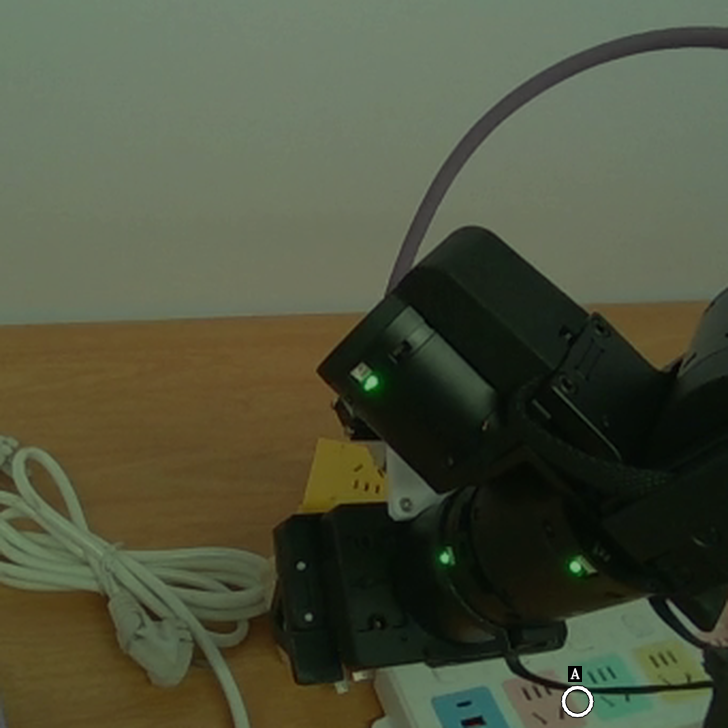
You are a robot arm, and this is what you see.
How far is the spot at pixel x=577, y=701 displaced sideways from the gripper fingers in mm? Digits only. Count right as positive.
143

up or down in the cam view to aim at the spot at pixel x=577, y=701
down

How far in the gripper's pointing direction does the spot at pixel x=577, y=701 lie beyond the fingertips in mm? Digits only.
252

